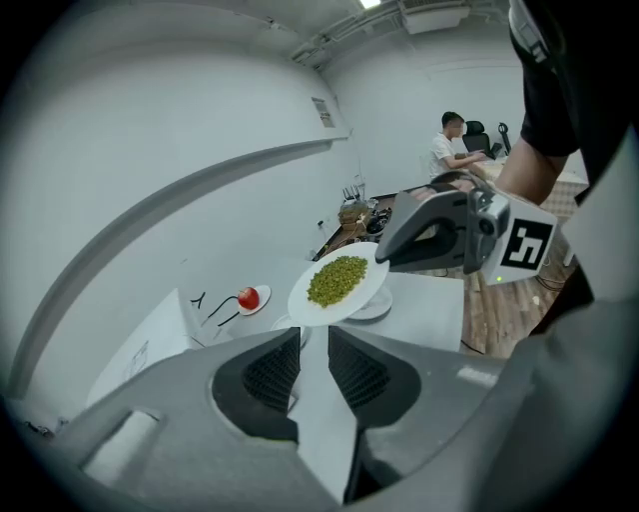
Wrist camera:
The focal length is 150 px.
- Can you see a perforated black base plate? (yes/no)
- No.
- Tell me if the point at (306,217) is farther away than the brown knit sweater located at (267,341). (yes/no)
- Not in frame.
